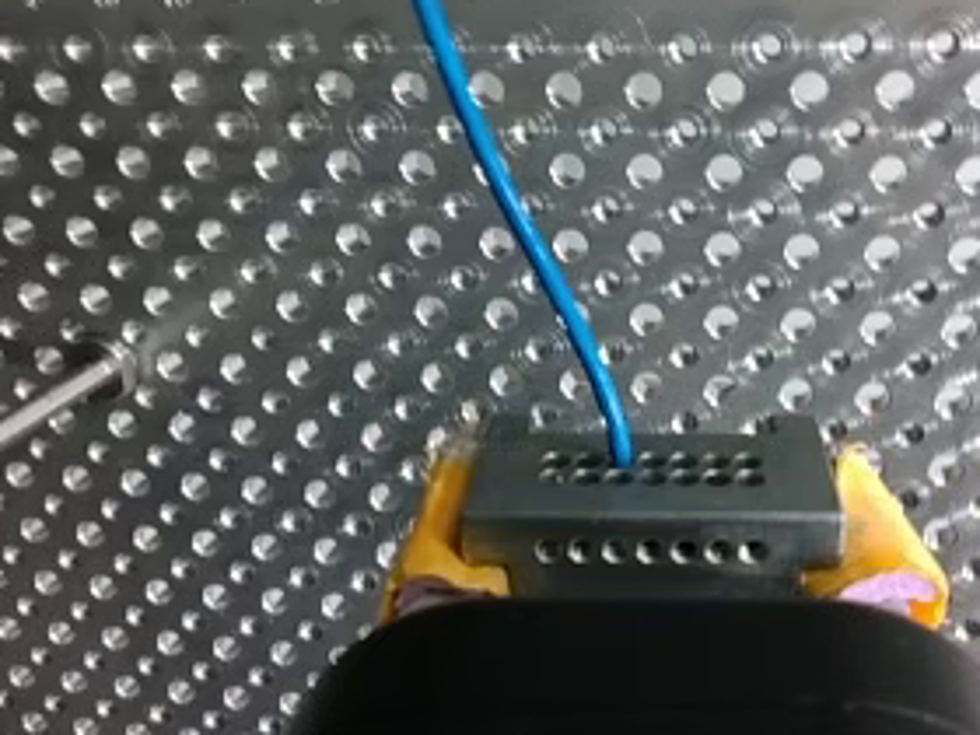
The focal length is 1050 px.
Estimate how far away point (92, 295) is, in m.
0.307
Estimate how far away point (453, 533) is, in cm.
12.6
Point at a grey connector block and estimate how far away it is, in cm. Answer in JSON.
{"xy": [659, 533], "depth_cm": 12.0}
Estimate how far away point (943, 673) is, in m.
0.084
